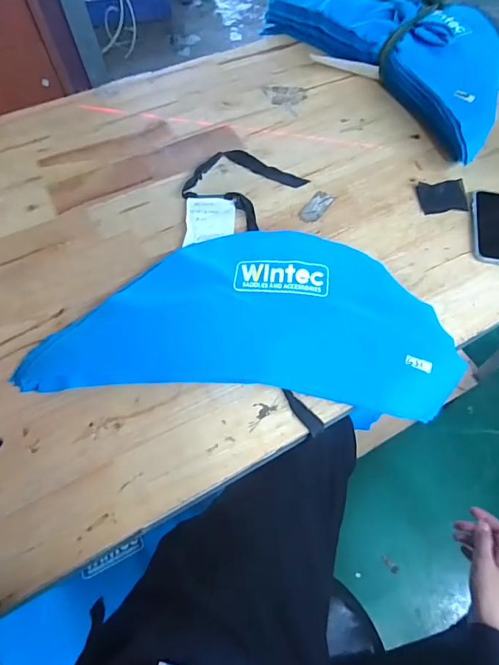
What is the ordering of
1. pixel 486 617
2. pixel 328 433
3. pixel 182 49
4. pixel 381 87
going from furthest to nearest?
pixel 182 49 → pixel 381 87 → pixel 328 433 → pixel 486 617

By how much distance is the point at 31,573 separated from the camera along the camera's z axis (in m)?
0.432

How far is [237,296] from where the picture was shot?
0.544 meters

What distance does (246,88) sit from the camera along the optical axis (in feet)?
2.652

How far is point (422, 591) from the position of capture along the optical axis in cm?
109.9

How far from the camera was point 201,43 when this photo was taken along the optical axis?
2414mm

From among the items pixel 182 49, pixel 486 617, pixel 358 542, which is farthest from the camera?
pixel 182 49

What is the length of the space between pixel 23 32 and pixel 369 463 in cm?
175.5

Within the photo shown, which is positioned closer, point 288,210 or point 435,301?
point 435,301

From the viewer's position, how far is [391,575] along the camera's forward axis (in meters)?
1.108

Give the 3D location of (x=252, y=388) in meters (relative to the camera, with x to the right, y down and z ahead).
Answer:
(0.004, 0.070, 0.520)

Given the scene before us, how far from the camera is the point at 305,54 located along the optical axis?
2.788 feet

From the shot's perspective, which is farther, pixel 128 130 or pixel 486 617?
pixel 128 130

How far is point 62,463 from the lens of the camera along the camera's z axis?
0.483m

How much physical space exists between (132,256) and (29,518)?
0.350 metres

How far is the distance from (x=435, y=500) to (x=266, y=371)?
942 mm

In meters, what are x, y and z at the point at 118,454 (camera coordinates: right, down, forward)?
(-0.149, 0.140, 0.487)

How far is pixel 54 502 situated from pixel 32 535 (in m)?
0.035

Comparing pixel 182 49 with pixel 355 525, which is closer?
pixel 355 525

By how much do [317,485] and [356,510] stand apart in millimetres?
653

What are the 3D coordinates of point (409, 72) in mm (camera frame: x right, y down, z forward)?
(282, -459, 693)

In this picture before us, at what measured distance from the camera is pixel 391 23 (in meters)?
0.738

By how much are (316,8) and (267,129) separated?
0.297m
